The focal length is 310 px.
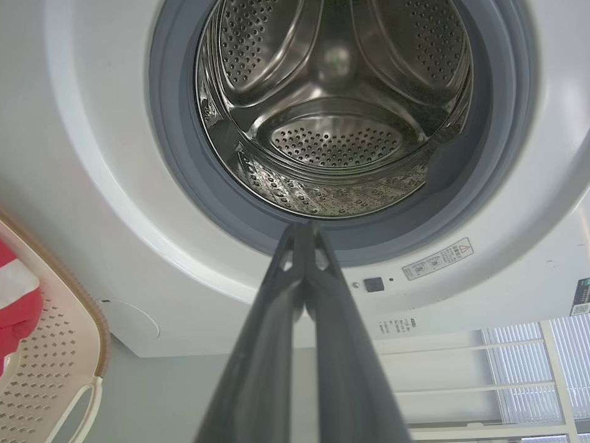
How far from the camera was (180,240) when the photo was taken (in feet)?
1.31

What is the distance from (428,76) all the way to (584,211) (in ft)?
1.26

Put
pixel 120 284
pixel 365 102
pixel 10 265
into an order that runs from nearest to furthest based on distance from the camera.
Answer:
pixel 10 265 → pixel 120 284 → pixel 365 102

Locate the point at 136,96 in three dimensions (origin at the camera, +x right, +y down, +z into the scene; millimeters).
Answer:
(-153, -121, 297)

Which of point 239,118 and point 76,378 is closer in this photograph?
point 76,378

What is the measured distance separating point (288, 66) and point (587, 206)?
540 millimetres

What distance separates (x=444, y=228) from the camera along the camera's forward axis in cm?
33.0

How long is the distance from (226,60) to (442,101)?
445 millimetres

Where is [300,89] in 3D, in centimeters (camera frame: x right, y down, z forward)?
(1.1, -27.8, 63.9)

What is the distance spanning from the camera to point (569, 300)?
13.40 inches

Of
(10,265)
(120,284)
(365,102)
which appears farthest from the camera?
(365,102)

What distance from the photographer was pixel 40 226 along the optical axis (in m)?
0.40

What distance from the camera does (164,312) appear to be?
467 mm

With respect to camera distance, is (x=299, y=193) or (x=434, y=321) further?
(x=299, y=193)

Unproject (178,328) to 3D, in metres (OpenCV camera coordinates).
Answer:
(-0.183, 0.168, 0.491)

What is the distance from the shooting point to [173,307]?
0.46m

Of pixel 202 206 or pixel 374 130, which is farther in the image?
pixel 374 130

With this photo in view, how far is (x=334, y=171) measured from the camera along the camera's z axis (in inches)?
29.51

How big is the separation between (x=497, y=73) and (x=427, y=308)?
272 mm

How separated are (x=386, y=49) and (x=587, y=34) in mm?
392

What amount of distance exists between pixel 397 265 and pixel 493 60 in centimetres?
23.5

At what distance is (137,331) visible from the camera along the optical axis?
0.52 meters

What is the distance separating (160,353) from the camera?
0.55 m
